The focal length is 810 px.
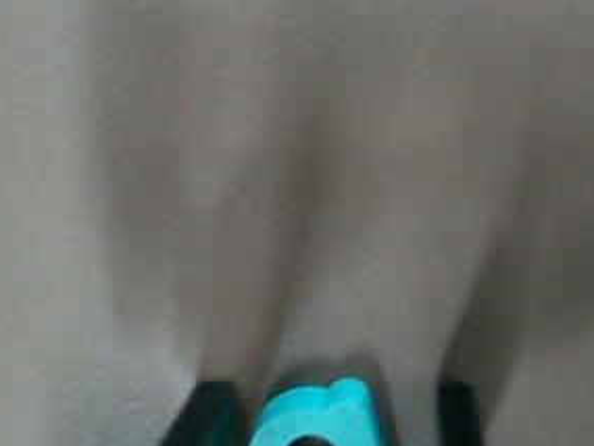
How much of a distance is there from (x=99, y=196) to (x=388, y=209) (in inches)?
2.05

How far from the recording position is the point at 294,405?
0.15 m

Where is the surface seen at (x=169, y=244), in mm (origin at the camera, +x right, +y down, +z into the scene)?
(-23, 4, 152)

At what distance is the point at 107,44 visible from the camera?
0.14 m

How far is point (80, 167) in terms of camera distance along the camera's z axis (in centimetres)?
14.8

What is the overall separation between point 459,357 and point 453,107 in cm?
4.9

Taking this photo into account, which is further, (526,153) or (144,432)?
(144,432)

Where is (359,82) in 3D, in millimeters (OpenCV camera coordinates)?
(11, -25, 139)

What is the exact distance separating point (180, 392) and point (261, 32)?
0.07 metres

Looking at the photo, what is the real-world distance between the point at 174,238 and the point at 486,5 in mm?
70

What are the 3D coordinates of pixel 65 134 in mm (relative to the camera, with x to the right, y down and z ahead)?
(-40, -16, 146)

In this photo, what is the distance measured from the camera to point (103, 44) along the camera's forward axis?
14.0 centimetres

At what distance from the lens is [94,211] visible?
15.1 cm

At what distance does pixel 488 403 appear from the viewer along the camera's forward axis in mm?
158

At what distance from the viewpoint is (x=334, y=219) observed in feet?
0.49

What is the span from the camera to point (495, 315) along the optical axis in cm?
15.2

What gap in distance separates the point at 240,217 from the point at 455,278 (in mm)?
41

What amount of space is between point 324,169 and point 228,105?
0.02 meters

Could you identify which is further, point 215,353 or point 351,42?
point 215,353

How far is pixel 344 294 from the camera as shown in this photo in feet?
0.50
